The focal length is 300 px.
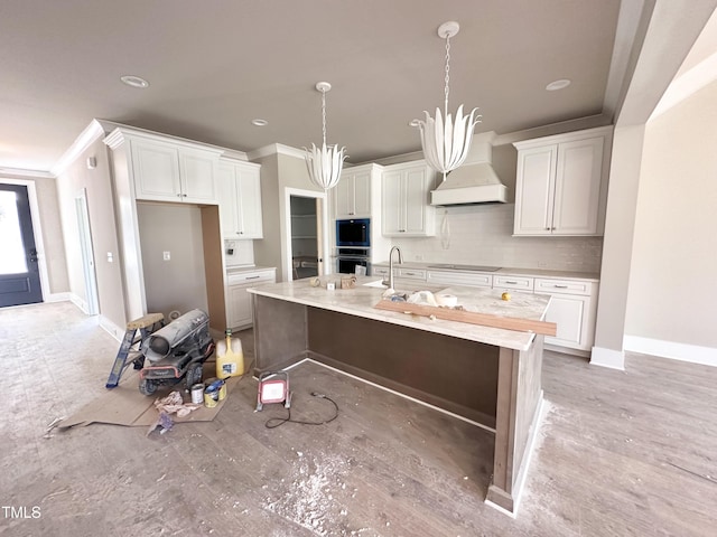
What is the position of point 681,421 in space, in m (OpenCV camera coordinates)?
(2.39, 1.13, 2.19)

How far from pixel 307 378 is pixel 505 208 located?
11.0 ft

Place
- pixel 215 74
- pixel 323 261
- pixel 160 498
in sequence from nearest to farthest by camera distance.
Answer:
pixel 160 498, pixel 215 74, pixel 323 261

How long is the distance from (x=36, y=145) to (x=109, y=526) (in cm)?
521

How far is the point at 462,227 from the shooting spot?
4.45 metres

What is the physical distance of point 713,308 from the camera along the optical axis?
300 cm

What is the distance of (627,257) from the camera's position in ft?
9.56

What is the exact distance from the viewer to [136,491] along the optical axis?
5.35 ft

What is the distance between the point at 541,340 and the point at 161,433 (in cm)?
279

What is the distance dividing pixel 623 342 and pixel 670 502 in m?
2.12

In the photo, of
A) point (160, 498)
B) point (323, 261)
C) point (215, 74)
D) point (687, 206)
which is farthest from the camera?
point (323, 261)

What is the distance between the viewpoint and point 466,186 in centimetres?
386

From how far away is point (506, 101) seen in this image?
2928 millimetres

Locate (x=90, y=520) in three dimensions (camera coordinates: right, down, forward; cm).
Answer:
(-133, 125, 147)

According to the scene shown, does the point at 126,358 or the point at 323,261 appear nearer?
the point at 126,358

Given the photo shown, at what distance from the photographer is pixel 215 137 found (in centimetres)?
388

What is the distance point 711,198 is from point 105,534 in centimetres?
529

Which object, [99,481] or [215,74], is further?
[215,74]

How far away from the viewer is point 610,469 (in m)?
1.76

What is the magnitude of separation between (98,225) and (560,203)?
5.91 meters

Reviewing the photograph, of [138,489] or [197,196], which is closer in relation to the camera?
[138,489]

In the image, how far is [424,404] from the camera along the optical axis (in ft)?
7.91

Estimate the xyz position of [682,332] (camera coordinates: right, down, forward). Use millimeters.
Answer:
(3466, 688, 3170)
